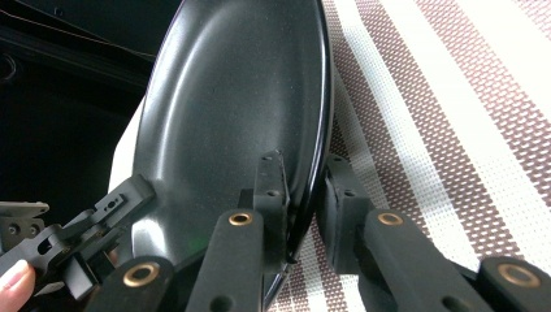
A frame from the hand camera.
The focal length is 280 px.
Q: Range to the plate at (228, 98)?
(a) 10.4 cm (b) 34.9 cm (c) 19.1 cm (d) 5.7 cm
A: c
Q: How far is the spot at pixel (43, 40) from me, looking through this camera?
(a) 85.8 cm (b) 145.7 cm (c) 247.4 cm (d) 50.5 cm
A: b
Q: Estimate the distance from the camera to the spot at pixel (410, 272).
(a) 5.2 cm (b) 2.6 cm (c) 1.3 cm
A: a
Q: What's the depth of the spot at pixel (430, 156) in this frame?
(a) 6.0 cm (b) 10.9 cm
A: b
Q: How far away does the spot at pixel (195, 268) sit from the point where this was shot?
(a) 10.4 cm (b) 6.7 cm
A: b
